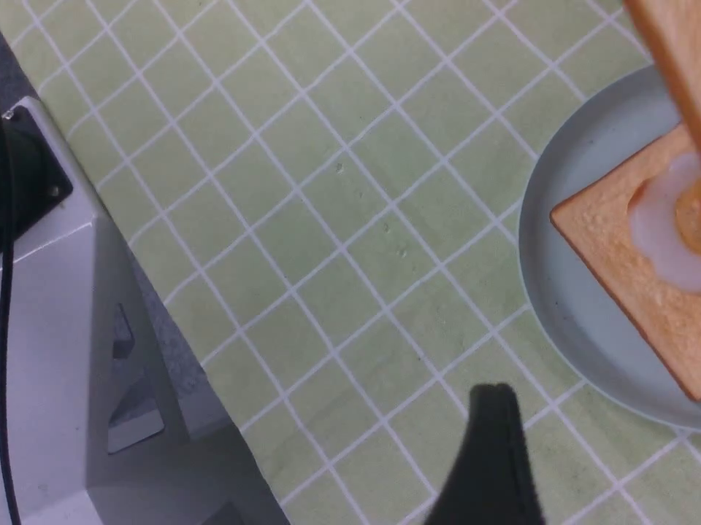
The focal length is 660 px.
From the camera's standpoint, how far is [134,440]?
0.60 meters

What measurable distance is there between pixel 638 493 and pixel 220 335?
0.25 m

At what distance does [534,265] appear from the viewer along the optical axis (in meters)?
0.34

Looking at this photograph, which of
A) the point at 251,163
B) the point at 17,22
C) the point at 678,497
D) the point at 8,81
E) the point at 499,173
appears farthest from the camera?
the point at 8,81

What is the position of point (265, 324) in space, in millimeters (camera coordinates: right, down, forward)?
(-51, 37, 402)

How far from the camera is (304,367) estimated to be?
38.8 cm

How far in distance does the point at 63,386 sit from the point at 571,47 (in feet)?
1.33

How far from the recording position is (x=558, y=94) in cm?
36.7

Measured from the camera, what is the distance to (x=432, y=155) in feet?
1.27

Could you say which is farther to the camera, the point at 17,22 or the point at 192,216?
the point at 17,22

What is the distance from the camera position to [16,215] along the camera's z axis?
0.45m

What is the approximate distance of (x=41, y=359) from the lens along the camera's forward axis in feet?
1.59

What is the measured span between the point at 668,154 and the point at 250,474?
0.47m

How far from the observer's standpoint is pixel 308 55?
0.43 meters

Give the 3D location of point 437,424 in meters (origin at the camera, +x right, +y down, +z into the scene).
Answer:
(0.047, 0.088, 0.355)

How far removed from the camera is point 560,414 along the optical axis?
0.33 m

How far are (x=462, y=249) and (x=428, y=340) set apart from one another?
55 mm

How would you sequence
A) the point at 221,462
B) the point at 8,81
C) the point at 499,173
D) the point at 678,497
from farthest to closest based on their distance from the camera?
the point at 8,81 → the point at 221,462 → the point at 499,173 → the point at 678,497

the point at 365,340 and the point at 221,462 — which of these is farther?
the point at 221,462

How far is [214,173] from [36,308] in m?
0.16

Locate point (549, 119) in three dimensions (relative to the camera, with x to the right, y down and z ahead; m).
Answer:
(0.111, -0.081, 0.366)

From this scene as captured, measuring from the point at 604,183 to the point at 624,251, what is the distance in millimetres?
38
